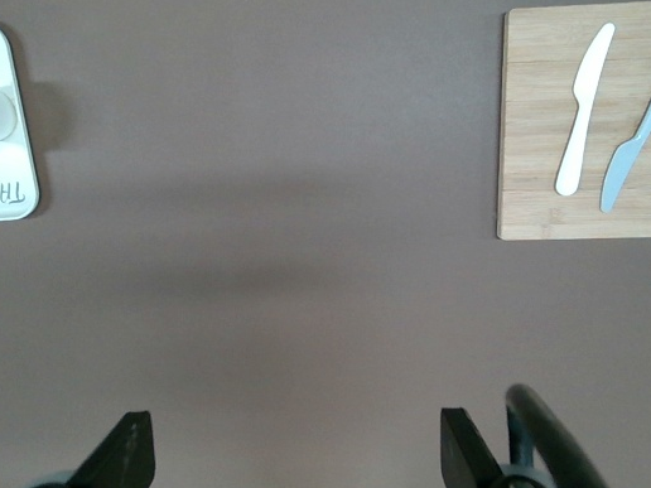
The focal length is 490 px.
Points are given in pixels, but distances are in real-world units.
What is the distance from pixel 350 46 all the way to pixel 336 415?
434mm

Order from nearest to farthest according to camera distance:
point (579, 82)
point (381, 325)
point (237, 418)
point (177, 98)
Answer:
point (579, 82)
point (177, 98)
point (381, 325)
point (237, 418)

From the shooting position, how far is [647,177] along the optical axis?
51.1 centimetres

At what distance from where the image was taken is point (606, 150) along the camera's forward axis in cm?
50.8

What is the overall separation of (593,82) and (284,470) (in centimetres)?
58.1

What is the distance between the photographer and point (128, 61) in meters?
0.53

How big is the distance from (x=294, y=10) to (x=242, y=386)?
0.44 meters

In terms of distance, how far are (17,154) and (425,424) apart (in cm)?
58.2

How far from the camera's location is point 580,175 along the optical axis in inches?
20.28

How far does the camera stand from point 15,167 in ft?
1.84

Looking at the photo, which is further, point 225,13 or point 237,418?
point 237,418

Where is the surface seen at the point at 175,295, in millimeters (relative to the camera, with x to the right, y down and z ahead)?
(-179, 62, 587)

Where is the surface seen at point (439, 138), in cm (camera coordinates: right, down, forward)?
(12.4, -11.5, 52.8)

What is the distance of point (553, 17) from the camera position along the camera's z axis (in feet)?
1.58

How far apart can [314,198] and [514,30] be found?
0.27 meters

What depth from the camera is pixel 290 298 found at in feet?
1.90

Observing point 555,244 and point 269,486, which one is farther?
point 269,486

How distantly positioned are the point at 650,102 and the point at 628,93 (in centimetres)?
2.4

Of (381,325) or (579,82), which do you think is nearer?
(579,82)

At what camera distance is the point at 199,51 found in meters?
0.52

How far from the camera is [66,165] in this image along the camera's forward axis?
0.56 meters

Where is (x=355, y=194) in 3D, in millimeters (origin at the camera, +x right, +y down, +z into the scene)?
(33, -55, 547)

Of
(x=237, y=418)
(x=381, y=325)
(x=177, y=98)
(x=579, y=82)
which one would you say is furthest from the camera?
(x=237, y=418)
